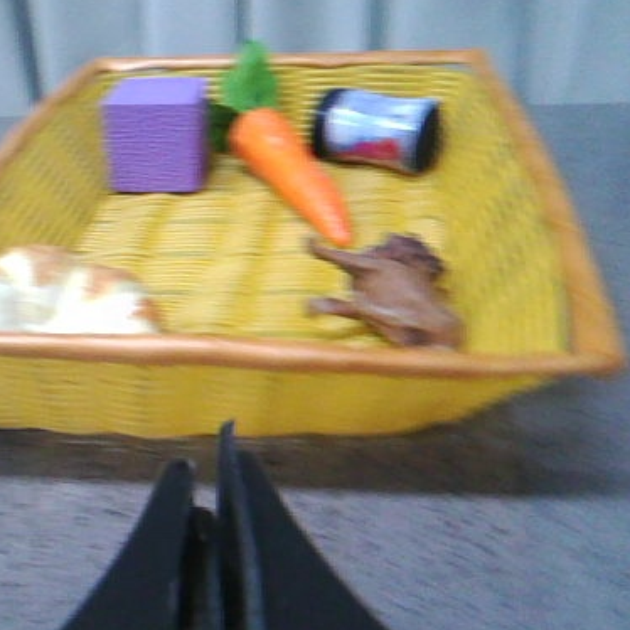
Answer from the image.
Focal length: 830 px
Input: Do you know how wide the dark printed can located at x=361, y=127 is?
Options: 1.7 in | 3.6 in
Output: 1.7 in
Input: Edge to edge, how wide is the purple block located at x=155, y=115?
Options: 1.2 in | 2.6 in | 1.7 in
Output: 2.6 in
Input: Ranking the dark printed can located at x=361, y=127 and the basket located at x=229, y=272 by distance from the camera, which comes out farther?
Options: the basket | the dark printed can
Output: the dark printed can
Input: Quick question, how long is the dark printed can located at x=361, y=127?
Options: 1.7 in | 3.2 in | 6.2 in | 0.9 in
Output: 3.2 in
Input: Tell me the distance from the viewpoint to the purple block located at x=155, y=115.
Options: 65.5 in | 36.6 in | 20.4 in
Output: 20.4 in
